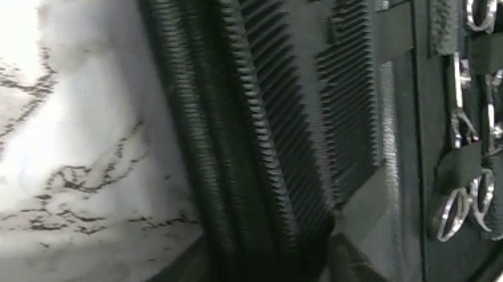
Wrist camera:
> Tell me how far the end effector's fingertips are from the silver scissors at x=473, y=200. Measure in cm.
Approx. 13.8 centimetres.
